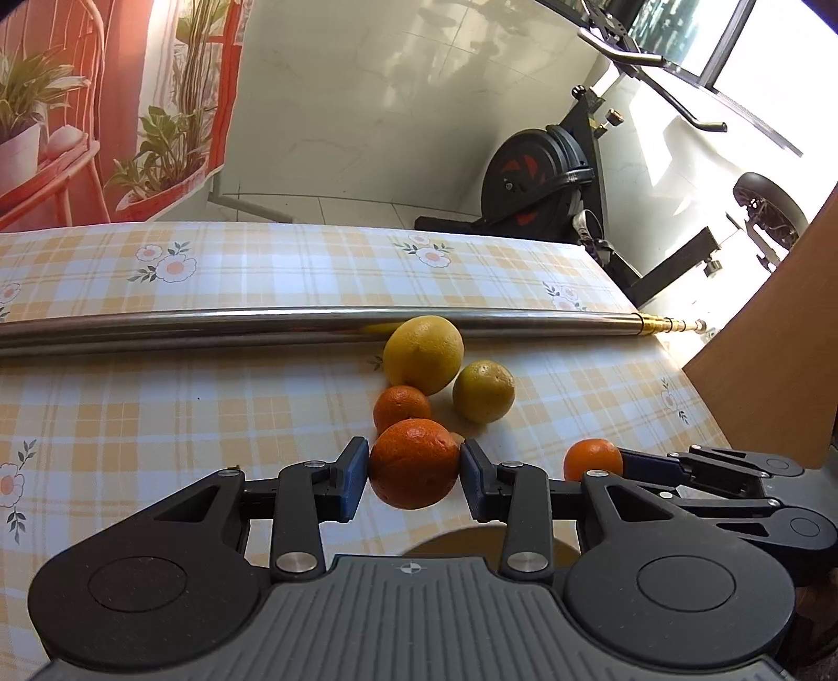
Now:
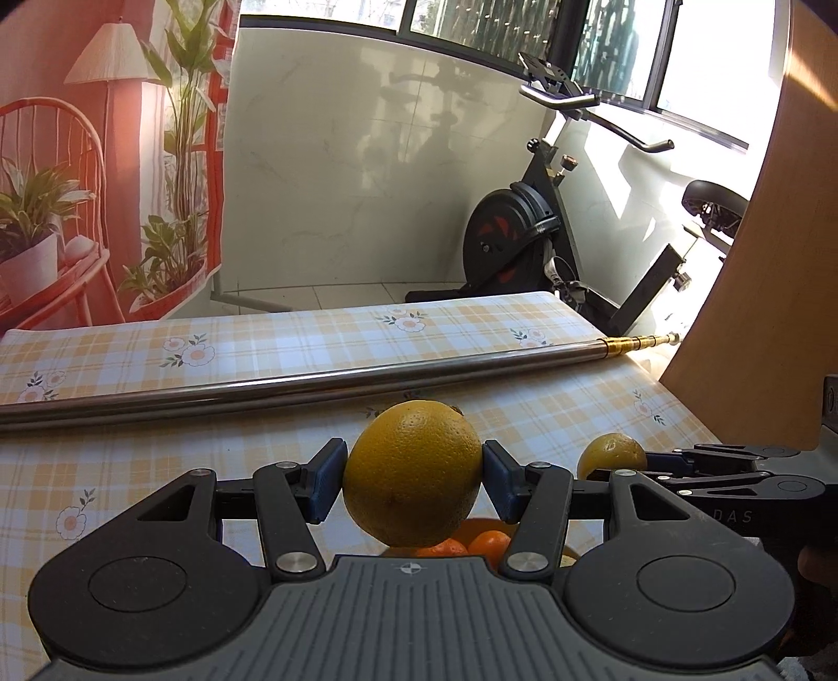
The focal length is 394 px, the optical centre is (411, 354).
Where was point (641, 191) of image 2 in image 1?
[681, 165]
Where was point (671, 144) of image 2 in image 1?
[724, 127]
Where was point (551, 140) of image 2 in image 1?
[599, 91]
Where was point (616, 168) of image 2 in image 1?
[660, 135]
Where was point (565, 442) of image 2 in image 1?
[594, 430]
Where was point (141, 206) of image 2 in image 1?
[142, 96]
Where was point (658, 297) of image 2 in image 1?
[684, 277]
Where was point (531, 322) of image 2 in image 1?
[564, 278]
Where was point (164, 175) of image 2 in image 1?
[172, 65]
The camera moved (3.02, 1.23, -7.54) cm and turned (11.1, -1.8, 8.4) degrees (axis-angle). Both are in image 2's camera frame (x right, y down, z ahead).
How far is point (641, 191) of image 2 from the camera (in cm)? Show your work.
Match in image 1: (681, 165)
Lens distortion: too large to triangulate
Estimated depth ≈ 107.4 cm
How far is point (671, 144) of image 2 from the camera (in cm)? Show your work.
Match in image 1: (724, 127)
Lens distortion: too large to triangulate
Estimated depth ≈ 84.5 cm
